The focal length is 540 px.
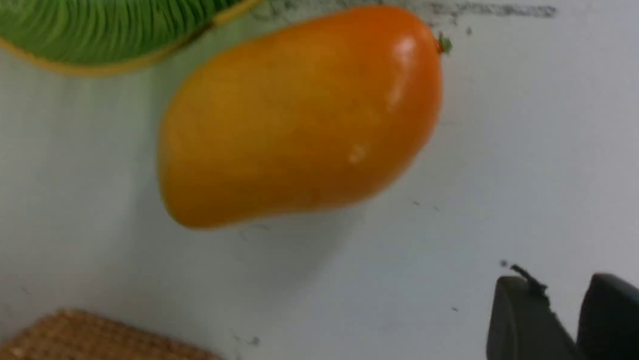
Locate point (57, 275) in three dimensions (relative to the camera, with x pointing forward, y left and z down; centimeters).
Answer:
(28.7, 13.4, 4.9)

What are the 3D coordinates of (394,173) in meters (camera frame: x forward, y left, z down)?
(0.194, -0.027, -0.002)

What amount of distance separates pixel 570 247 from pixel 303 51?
0.131 meters

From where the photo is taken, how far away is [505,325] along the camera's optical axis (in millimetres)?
100

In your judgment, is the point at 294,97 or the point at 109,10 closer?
the point at 294,97

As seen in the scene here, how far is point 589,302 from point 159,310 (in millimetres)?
214

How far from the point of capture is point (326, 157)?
0.601 feet

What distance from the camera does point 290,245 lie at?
24.9 cm

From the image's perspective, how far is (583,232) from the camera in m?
0.214

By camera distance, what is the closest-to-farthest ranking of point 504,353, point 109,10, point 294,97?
point 504,353 < point 294,97 < point 109,10

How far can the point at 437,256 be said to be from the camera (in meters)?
0.231

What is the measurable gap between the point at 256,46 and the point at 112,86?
0.095 meters

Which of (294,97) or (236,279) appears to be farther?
(236,279)

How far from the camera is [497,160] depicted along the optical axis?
220 mm

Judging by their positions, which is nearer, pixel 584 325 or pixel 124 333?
pixel 584 325

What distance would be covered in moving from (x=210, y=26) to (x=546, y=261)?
0.569 feet

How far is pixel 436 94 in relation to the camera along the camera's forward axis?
19.1cm

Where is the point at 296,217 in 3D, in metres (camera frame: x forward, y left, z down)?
(0.247, 0.010, 0.017)

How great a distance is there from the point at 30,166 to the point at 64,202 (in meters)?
0.026

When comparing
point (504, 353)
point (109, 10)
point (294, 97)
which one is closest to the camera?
point (504, 353)

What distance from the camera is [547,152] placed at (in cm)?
21.5

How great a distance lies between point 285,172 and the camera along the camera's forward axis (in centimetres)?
18.5

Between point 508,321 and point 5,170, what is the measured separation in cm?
27.4
